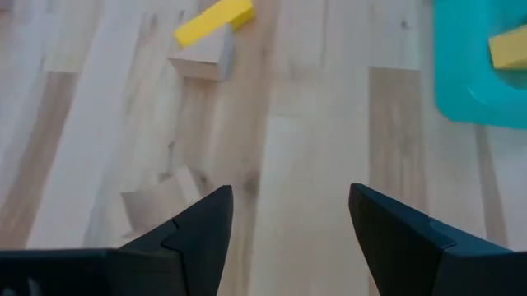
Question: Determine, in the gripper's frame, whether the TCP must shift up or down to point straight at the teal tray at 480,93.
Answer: up

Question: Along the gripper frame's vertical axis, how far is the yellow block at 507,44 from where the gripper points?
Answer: up: 64 mm

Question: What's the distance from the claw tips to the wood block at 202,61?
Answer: 151 mm

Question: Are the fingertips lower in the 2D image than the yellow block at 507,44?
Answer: yep

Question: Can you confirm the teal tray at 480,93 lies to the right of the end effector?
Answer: yep

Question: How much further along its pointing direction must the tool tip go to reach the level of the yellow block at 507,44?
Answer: 155 mm

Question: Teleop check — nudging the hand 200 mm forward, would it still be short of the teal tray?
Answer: nope

